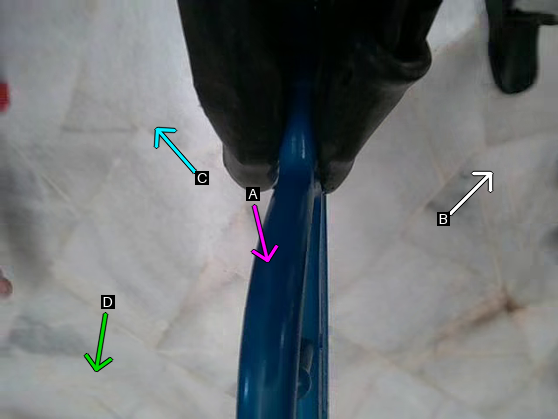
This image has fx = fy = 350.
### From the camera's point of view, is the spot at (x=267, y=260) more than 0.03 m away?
yep

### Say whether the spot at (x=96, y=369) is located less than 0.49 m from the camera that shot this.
nope

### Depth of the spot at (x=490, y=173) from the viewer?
0.613 m, roughly.

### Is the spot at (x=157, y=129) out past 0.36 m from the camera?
yep

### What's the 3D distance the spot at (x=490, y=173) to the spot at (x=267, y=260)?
Around 0.673 m, point to point.

